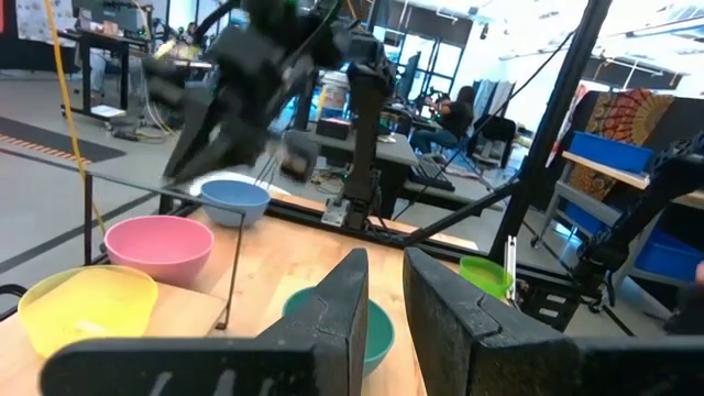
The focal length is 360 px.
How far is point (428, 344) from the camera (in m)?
0.081
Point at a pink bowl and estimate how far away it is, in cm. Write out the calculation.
Position in the image: (160, 248)
Endpoints: (112, 226), (205, 261)
Apparent size = √((205 − 112)² + (261 − 226)²) = 99 px
True size ≈ 14.8 cm
Depth = focal length × true size / apparent size = 360 × 14.8 / 99 = 53.8 cm
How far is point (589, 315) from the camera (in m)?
2.367
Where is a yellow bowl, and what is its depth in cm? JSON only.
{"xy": [89, 303], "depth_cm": 39.7}
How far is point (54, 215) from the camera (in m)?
2.091
